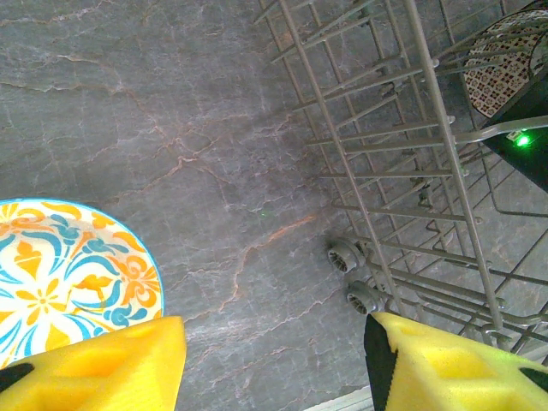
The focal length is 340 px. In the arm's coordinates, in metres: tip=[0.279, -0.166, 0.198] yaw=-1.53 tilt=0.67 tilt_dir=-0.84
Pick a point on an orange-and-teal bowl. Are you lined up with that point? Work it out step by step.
Orange-and-teal bowl: pixel (60, 274)
Spot straight below the gripper: (149, 244)
Offset right in the picture ≈ -0.057 m
Offset up in the picture ≈ -0.010 m
Picture right, in the arm's axes = (cos(yaw), sin(yaw)) = (cos(-1.53), sin(-1.53)) = (0.041, -0.999)
Picture up, in the arm's axes = (-sin(yaw), cos(yaw)) = (0.999, 0.041)
Move = offset right × picture right + offset up × picture up = -0.057 × (0.041, -0.999) + (-0.010) × (0.999, 0.041) = (-0.012, 0.057) m
Goal = tip + move = (0.279, -0.166) + (-0.012, 0.057) = (0.267, -0.109) m
Length of the move = √((-0.012)² + 0.057²) = 0.058 m
Lined up (within 0.02 m)? 0.058 ≥ 0.02, so no
